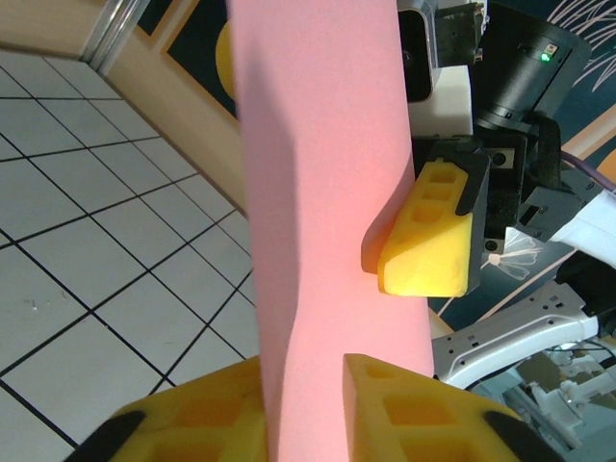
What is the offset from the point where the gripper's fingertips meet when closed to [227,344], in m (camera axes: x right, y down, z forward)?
(-0.102, 0.107, 0.391)

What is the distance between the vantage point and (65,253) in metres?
0.41

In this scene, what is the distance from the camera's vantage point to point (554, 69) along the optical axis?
0.726ft

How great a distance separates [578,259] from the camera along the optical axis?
17.58 inches

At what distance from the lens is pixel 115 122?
2.140 feet

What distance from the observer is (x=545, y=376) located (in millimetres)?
1205

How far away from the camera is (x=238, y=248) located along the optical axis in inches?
25.87

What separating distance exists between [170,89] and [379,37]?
0.75m

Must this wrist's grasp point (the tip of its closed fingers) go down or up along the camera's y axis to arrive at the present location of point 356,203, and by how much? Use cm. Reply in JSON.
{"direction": "up", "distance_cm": 4.4}

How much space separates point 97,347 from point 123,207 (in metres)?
0.22

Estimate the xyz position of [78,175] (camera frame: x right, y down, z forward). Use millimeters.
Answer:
(-302, -76, 501)

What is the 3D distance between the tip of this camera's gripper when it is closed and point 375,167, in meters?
0.07

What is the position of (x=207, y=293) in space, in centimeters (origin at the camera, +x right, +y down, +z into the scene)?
(-13.6, 8.2, 52.3)

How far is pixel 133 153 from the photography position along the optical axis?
24.65 inches

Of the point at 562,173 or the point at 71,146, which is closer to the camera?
the point at 562,173

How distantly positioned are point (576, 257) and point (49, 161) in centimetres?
66.2

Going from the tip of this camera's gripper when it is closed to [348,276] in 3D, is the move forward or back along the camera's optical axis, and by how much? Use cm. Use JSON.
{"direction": "forward", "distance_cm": 2.9}

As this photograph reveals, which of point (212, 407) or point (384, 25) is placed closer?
point (212, 407)

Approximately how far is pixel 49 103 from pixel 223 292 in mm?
382

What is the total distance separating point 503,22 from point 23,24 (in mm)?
708

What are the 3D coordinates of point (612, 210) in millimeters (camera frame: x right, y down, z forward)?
(251, -19, 309)

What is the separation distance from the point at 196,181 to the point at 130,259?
278mm

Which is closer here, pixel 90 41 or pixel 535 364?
pixel 90 41

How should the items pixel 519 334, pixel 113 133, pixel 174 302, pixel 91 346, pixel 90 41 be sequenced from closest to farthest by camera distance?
pixel 91 346 < pixel 519 334 < pixel 174 302 < pixel 113 133 < pixel 90 41

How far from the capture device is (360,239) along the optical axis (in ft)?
0.42

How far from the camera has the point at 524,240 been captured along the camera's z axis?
27.64 inches

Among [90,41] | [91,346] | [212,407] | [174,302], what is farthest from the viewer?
[90,41]
